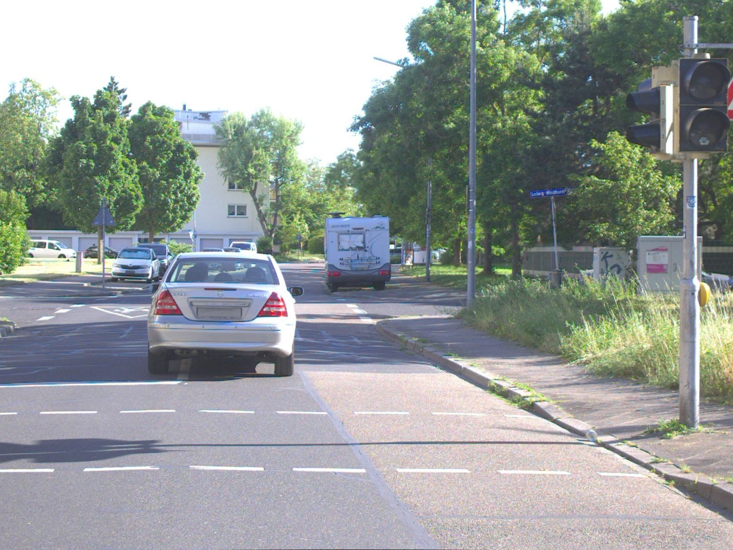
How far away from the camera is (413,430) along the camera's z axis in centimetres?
1328

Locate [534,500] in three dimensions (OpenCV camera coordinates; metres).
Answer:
(1.04, 1.38, 9.72)

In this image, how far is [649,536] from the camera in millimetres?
8685

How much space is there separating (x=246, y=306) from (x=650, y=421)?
15.9 ft

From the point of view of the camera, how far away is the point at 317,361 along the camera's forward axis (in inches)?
824

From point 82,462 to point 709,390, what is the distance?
7229 millimetres

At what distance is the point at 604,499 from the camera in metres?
9.91

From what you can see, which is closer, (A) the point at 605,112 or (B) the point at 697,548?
(B) the point at 697,548

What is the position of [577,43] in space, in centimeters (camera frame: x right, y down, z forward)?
(740, -807, 5524)

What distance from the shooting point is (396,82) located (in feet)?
224

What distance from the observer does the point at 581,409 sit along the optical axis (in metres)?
15.0

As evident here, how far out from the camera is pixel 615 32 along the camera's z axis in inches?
1962

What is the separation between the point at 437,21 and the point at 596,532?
46.4 m

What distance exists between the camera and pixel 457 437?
42.5ft

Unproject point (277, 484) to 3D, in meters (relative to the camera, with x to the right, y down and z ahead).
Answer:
(-0.58, 1.35, 10.19)

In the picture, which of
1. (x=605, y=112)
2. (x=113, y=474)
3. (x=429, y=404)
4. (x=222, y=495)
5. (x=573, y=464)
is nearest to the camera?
(x=222, y=495)

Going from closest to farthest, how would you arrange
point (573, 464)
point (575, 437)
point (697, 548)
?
point (697, 548)
point (573, 464)
point (575, 437)

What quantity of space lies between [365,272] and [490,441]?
42415 mm

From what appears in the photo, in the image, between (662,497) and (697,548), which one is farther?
(662,497)

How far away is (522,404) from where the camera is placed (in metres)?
16.1

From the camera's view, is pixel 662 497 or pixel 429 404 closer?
pixel 662 497

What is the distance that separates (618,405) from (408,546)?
24.0ft

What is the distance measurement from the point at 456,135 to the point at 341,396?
135ft
